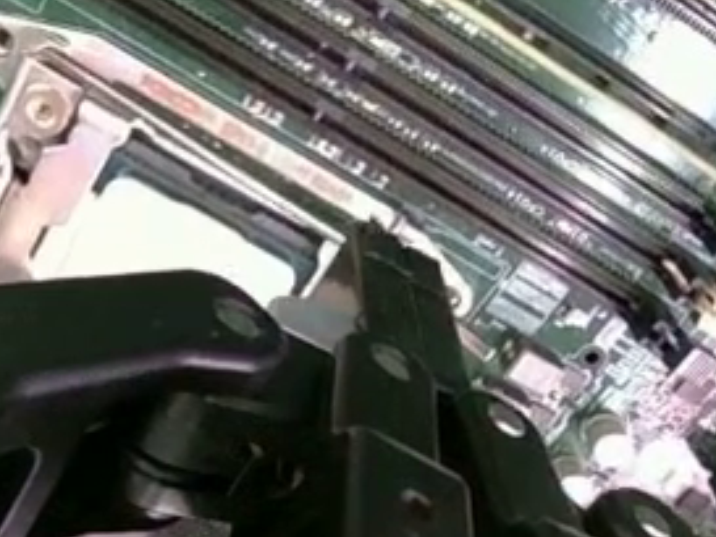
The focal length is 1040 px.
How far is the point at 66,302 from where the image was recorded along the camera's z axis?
102 millimetres

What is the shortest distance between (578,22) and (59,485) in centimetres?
12.0

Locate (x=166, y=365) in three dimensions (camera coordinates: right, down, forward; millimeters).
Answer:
(-19, 10, 103)

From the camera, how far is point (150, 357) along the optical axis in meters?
0.101

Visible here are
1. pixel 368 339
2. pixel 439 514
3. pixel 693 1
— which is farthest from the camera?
pixel 693 1

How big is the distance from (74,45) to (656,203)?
10.6 cm

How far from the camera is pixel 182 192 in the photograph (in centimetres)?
18.7

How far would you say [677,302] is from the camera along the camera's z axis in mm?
189

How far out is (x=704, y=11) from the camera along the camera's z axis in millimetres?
175

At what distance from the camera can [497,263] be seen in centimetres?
19.9

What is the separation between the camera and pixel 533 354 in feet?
0.658

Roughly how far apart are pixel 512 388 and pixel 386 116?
2.37 inches

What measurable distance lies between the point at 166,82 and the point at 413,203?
0.162 ft

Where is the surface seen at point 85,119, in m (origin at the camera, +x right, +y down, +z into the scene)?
(-0.047, -0.026, 0.179)

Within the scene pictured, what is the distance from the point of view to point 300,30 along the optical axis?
6.98 inches

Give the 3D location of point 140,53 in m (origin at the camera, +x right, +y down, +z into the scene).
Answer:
(-0.038, -0.037, 0.181)

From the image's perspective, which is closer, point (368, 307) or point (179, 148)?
point (368, 307)

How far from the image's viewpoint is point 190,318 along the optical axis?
0.362ft

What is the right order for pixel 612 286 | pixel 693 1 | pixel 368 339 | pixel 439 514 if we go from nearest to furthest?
pixel 439 514
pixel 368 339
pixel 693 1
pixel 612 286

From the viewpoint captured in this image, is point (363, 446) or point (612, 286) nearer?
point (363, 446)

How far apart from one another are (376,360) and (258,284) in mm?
73

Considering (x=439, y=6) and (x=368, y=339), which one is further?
(x=439, y=6)

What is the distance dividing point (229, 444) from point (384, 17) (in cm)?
9.1
